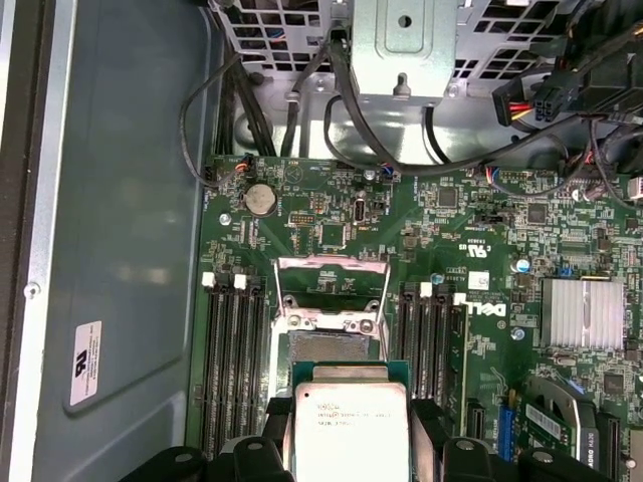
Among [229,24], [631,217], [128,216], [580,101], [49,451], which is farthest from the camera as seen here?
[631,217]

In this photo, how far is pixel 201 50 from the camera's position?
256mm

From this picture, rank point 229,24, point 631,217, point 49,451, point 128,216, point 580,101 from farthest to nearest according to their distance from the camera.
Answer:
1. point 631,217
2. point 229,24
3. point 580,101
4. point 128,216
5. point 49,451

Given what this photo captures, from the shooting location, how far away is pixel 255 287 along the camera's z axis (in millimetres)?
250

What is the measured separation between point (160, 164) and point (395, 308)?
0.541ft

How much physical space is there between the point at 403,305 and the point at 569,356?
0.361 feet

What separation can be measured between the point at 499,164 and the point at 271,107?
6.46 inches

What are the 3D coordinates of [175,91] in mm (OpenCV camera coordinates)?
(-82, -87, 221)

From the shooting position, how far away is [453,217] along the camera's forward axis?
261 millimetres

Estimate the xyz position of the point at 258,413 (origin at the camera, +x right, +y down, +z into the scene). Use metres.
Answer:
(-0.041, 0.109, 0.258)

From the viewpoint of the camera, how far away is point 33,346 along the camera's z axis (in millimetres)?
117

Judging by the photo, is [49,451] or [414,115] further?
[414,115]

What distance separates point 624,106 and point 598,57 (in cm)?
4.4

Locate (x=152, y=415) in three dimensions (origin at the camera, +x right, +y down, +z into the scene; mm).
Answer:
(-94, 93, 218)

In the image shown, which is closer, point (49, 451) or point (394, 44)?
point (49, 451)

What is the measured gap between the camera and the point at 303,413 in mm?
136

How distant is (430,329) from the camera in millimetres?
254

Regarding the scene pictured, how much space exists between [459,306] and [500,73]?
0.513ft

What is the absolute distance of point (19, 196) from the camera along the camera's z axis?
0.119 meters

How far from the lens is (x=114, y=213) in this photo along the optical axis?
168 mm

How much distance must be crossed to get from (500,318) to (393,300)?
0.070 metres

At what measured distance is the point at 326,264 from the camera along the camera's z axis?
0.262 metres

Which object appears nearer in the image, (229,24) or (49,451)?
(49,451)
